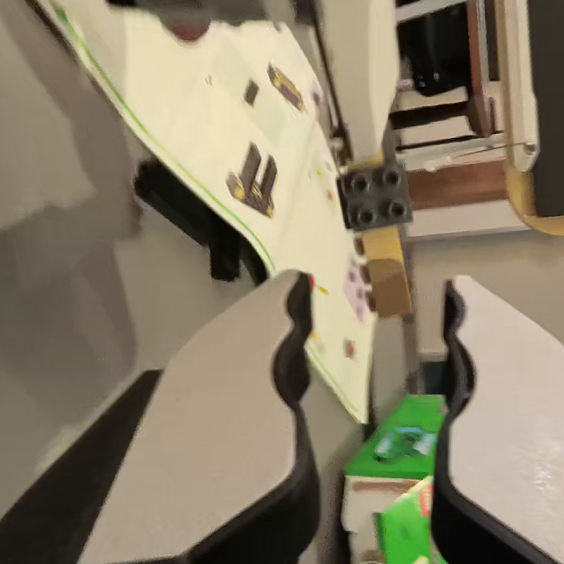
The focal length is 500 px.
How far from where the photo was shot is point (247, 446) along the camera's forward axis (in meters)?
0.078

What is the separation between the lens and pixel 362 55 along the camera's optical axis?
4.37 inches

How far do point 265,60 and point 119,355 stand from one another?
208 mm

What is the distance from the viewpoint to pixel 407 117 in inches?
79.31

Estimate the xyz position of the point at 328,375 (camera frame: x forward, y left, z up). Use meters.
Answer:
(0.386, -0.038, -0.074)

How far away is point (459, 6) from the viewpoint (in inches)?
64.35

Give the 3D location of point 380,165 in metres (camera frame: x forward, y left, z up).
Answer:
(0.127, -0.026, 0.029)

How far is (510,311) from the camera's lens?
10.2 centimetres

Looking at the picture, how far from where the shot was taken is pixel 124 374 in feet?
0.684

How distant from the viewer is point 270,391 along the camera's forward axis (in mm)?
88

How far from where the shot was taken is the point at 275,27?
34.4cm

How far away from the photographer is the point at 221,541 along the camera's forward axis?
0.065 m

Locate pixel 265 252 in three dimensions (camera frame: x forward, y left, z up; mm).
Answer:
(282, 7, 15)

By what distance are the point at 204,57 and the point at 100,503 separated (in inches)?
9.87
